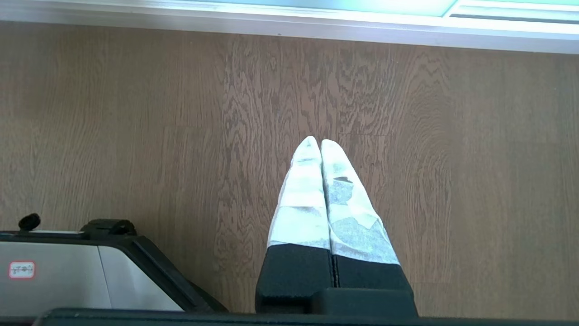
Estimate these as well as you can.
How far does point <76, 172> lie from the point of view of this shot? Around 64 cm.
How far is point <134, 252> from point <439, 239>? Around 61 cm.
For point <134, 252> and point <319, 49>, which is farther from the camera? Point <319, 49>.
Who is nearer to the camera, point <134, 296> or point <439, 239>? Point <134, 296>.
